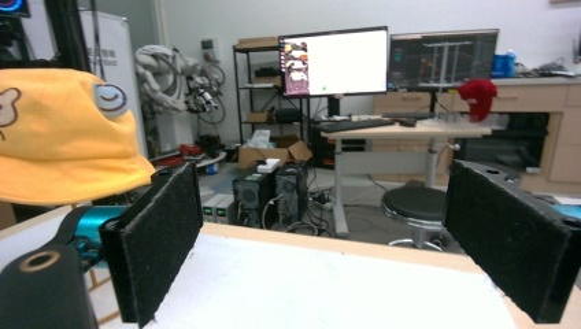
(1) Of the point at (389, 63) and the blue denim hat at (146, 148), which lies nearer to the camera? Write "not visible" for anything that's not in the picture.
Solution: not visible
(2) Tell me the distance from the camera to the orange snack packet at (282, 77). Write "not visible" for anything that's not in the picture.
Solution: not visible
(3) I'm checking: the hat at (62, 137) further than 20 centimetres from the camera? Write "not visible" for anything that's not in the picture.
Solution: Yes
